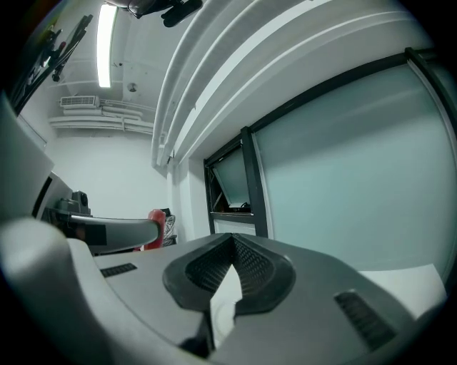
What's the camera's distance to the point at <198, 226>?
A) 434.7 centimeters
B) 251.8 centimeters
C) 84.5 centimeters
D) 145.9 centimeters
D
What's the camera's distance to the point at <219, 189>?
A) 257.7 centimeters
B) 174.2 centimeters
B
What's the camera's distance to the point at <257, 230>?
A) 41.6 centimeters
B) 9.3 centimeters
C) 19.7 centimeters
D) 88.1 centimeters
D
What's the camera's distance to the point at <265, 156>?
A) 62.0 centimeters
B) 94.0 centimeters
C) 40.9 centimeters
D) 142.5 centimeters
B
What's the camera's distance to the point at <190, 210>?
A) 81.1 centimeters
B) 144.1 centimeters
B
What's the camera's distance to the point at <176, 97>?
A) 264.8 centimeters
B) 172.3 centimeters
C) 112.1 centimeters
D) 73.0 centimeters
B
